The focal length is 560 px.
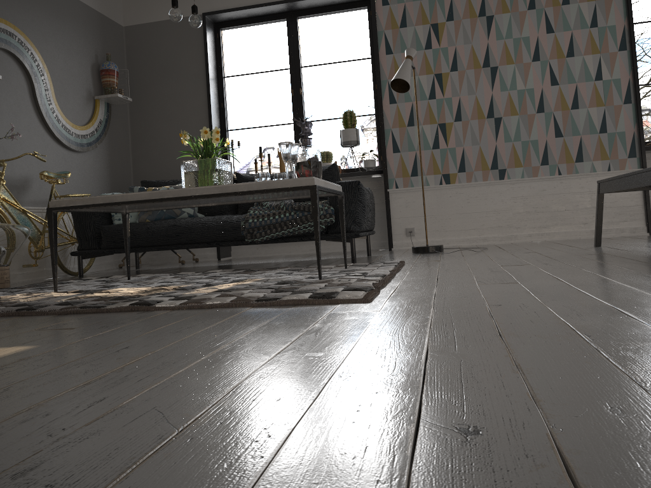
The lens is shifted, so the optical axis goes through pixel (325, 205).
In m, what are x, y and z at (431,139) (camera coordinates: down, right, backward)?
(-0.64, 1.03, -5.46)

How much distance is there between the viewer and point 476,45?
17.7 feet

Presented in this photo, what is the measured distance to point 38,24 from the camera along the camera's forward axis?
4.85 m

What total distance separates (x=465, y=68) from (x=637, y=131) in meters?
1.63

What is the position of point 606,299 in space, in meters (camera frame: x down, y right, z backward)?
(0.27, 0.81, -1.62)

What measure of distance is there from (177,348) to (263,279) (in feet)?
5.05

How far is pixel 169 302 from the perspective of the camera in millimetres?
2142

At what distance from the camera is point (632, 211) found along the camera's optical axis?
506 centimetres

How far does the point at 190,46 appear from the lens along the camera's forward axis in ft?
19.7

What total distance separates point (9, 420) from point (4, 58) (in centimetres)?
437

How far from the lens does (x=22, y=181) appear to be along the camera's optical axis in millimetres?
4523

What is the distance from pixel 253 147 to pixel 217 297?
3681 cm

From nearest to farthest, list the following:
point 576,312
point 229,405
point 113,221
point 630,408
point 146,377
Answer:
point 630,408 < point 229,405 < point 146,377 < point 576,312 < point 113,221

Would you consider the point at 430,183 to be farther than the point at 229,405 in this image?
Yes

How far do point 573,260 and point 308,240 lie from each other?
174 cm

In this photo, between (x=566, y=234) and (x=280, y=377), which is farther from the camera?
(x=566, y=234)

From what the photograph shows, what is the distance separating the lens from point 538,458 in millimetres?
600

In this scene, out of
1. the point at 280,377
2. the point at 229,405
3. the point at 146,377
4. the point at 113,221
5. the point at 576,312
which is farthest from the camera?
the point at 113,221

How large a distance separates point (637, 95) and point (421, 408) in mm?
5181

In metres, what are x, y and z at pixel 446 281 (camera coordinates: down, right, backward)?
(0.32, 0.52, -2.40)

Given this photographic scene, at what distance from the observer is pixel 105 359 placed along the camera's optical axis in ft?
4.15

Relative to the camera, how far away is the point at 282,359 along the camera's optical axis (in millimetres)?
1142

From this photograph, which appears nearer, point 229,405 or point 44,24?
point 229,405
